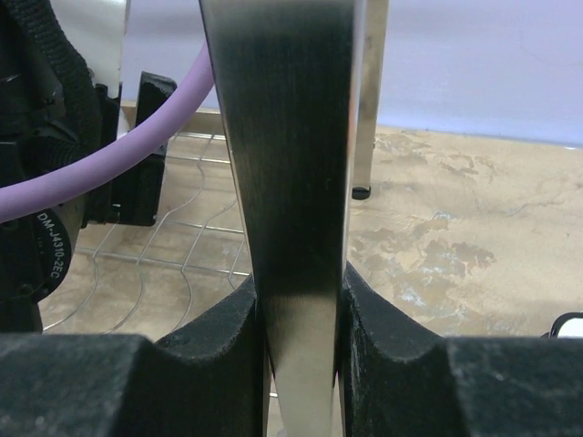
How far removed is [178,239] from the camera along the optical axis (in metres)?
0.385

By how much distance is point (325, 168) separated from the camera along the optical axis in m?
0.062

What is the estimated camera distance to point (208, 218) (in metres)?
0.401

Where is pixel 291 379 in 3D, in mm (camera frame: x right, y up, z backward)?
(0, -48, -118)

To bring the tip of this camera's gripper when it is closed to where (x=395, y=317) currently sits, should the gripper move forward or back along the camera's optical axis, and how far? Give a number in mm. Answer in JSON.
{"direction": "back", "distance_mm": 61}

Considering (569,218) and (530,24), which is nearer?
(569,218)

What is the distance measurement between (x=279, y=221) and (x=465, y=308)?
0.940 feet

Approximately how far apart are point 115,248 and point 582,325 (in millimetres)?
378

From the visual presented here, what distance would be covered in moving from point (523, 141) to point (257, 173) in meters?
0.489

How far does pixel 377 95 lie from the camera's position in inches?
12.67

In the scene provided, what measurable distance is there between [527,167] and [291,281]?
0.428 m

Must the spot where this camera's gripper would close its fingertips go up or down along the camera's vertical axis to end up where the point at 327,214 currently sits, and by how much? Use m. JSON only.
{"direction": "up", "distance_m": 0.018}

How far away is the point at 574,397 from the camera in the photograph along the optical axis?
0.030 meters

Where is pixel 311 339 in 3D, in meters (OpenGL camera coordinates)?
(0.005, -0.031, -0.100)

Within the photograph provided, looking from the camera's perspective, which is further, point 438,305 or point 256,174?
point 438,305

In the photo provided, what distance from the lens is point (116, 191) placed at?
25.8 centimetres

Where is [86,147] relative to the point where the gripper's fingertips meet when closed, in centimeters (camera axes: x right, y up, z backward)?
(-8.5, 4.5, -0.8)

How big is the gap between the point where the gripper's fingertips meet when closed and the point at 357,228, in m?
0.237

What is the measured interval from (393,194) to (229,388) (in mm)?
367

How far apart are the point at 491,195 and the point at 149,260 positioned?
34.2 cm

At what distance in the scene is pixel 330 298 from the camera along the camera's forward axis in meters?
0.087

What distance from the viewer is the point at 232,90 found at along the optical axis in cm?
5.5

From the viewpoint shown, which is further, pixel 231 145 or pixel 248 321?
pixel 248 321

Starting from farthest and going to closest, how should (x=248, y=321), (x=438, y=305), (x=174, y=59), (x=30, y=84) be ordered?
1. (x=174, y=59)
2. (x=438, y=305)
3. (x=30, y=84)
4. (x=248, y=321)

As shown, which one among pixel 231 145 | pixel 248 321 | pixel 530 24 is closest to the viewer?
pixel 231 145

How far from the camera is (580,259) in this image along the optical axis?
333 mm

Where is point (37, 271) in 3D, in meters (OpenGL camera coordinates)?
(-0.091, -0.019, -0.145)
